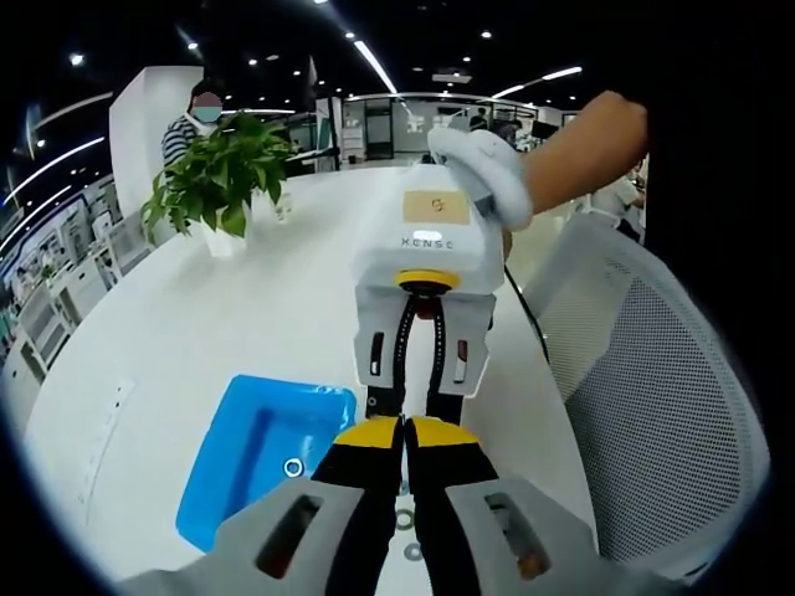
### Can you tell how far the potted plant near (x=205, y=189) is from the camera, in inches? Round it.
15 in

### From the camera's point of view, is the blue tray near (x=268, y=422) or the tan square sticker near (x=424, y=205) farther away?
the blue tray

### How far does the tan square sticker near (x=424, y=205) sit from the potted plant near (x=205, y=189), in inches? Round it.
21 in

